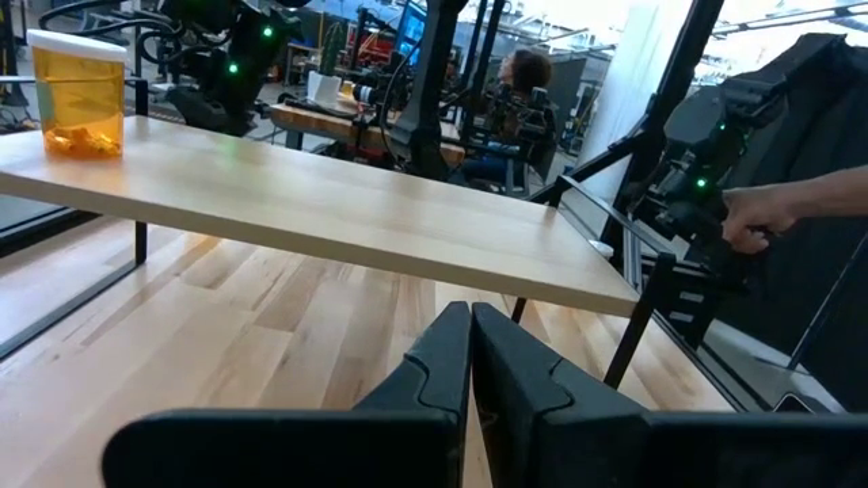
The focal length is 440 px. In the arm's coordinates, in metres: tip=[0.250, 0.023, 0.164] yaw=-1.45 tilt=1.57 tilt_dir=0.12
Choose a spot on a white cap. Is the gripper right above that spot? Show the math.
White cap: at (52, 41)
Going straight down, the gripper lands: below the picture
Gap right in the picture: about -0.234 m
Gap up in the picture: about 0.166 m
Picture right, in the arm's axes = (cos(yaw), sin(yaw)) = (cos(-1.45), sin(-1.45)) = (0.121, -0.993)
Picture up, in the arm's axes = (-sin(yaw), cos(yaw)) = (0.993, 0.121)
Move = gap right * picture right + gap up * picture up = -0.234 * (0.121, -0.993) + 0.166 * (0.993, 0.121) = (0.137, 0.252) m
Target = tip + move = (0.250, 0.023) + (0.137, 0.252) = (0.387, 0.275) m
Distance to move = sqrt(0.137^2 + 0.252^2) = 0.287 m
Lined up (within 0.02 m)? 0.287 >= 0.02, so no
